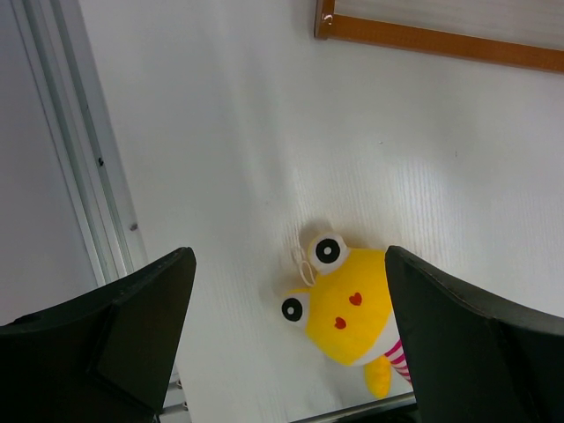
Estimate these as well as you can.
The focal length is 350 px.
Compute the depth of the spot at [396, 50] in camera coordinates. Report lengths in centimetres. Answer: approx. 35.0cm
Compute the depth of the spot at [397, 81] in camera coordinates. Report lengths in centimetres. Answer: approx. 35.5cm
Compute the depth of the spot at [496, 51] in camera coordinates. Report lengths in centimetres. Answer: approx. 34.0cm
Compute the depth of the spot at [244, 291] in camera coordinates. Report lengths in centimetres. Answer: approx. 37.5cm
